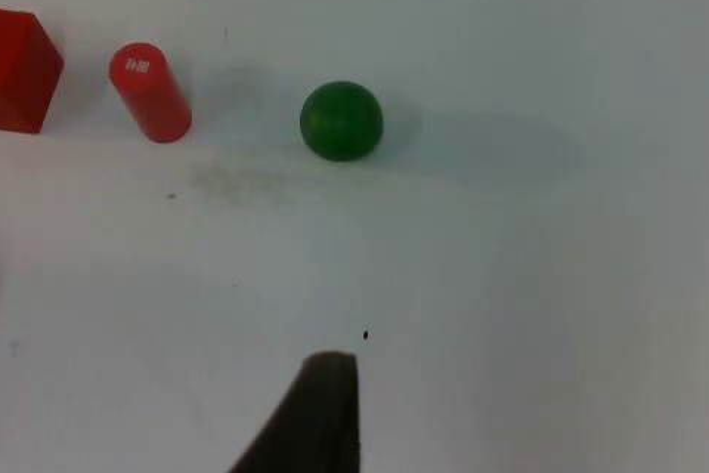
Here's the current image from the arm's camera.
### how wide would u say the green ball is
That'd be about 43 mm.

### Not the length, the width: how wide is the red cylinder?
Probably around 27 mm.

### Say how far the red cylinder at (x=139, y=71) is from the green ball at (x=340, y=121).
They're about 103 mm apart.

